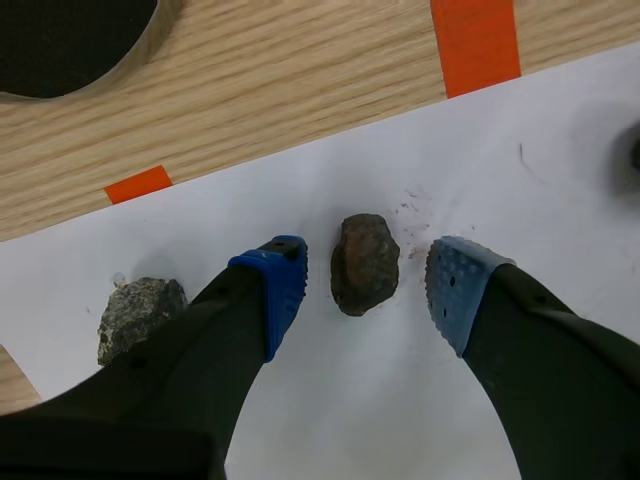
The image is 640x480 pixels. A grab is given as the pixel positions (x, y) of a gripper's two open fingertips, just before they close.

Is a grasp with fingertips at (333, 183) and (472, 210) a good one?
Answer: No

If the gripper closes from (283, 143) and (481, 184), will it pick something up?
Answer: No

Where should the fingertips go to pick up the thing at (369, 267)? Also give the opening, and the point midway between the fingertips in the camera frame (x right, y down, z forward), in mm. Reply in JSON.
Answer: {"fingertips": [[297, 244], [428, 273]], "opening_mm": 41, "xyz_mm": [12, 4, 117]}

